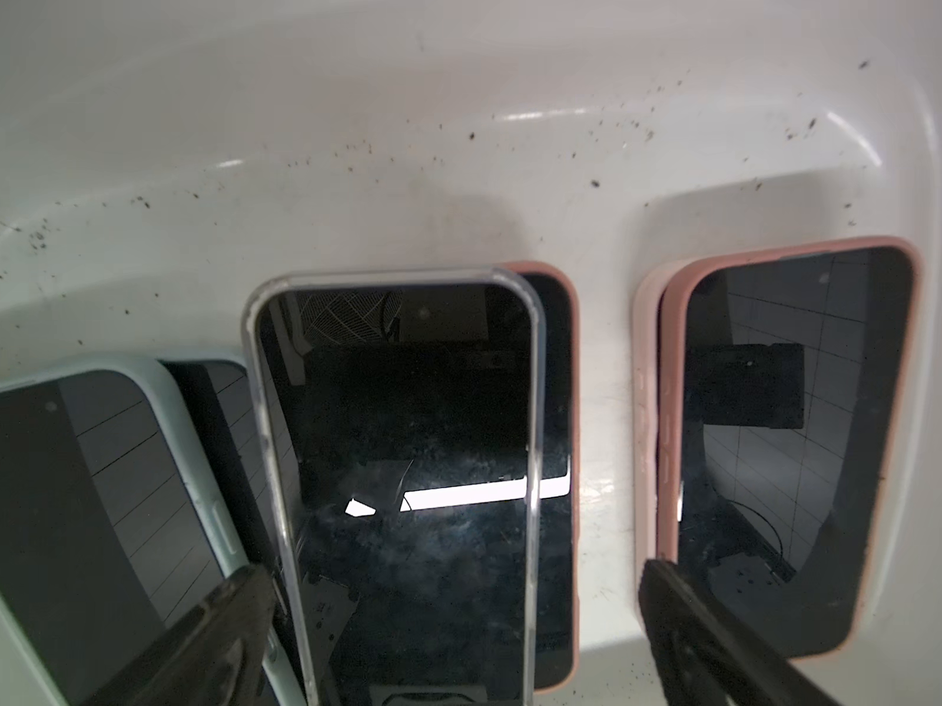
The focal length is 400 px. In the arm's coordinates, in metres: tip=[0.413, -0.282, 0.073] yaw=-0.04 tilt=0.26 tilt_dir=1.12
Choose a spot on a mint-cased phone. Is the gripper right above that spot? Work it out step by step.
Mint-cased phone: pixel (43, 500)
Where the gripper would land: (432, 523)
Offset right in the image ≈ -0.114 m
Offset up in the image ≈ 0.005 m
Image right, in the arm's axes = (cos(yaw), sin(yaw)) = (cos(-0.04), sin(-0.04)) = (0.999, -0.040)
Image up, in the arm's axes = (-sin(yaw), cos(yaw)) = (0.040, 0.999)
Move = offset right × image right + offset up × image up = -0.114 × (0.999, -0.040) + 0.005 × (0.040, 0.999) = (-0.114, 0.010) m
Target = tip + move = (0.413, -0.282) + (-0.114, 0.010) = (0.299, -0.272) m
Distance to move = √((-0.114)² + 0.010²) = 0.114 m
Lined up (within 0.02 m)? 0.114 ≥ 0.02, so no
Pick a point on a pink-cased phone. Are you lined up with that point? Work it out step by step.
Pink-cased phone: pixel (788, 429)
Where the gripper would land: (432, 523)
Offset right in the image ≈ 0.116 m
Offset up in the image ≈ 0.019 m
Image right, in the arm's axes = (cos(yaw), sin(yaw)) = (cos(-0.04), sin(-0.04)) = (0.999, -0.040)
Image up, in the arm's axes = (-sin(yaw), cos(yaw)) = (0.040, 0.999)
Move = offset right × image right + offset up × image up = 0.116 × (0.999, -0.040) + 0.019 × (0.040, 0.999) = (0.117, 0.014) m
Target = tip + move = (0.413, -0.282) + (0.117, 0.014) = (0.530, -0.268) m
Distance to move = √(0.117² + 0.014²) = 0.118 m
Lined up (within 0.02 m)? 0.118 ≥ 0.02, so no
